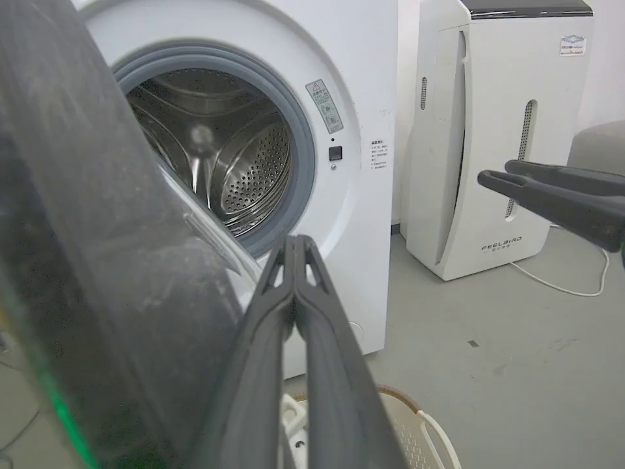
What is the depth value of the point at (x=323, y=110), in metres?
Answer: Around 0.472 metres
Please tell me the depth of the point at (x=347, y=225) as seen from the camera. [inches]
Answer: Around 21.7 inches
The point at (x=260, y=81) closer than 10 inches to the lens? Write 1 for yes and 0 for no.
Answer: 0
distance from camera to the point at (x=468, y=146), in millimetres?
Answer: Around 756 millimetres
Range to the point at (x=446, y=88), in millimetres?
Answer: Around 745 millimetres
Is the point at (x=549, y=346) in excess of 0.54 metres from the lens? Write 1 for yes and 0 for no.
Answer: 1
